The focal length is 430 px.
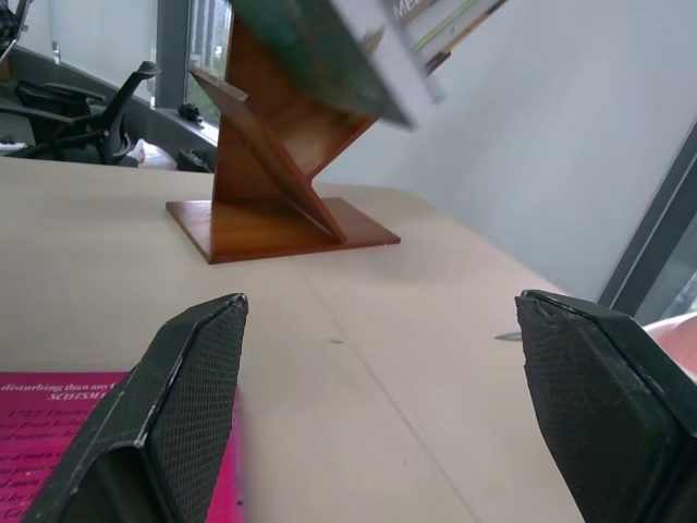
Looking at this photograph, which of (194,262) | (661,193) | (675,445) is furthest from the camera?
(661,193)

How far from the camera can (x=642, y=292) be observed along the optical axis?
0.763m

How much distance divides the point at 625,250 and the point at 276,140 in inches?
27.35

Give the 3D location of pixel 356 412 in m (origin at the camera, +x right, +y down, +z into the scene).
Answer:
(0.009, 0.105, 0.295)

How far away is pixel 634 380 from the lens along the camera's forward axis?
0.063m

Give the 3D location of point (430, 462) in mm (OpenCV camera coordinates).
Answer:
(55, 128, 268)

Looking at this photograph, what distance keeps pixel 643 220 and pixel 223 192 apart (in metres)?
0.734

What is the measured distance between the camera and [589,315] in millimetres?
76

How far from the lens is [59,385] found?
244 millimetres

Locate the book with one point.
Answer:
(338, 56)

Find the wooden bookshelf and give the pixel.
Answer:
(272, 163)

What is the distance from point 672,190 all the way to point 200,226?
0.783 metres

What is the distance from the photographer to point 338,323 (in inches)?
15.27

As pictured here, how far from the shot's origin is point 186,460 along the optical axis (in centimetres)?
6.8

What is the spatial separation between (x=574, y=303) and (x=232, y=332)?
0.234 ft

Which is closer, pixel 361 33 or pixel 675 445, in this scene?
pixel 675 445

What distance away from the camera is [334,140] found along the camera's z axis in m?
0.531

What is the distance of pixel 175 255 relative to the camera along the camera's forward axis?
16.88 inches

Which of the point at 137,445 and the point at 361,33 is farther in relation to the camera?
the point at 361,33
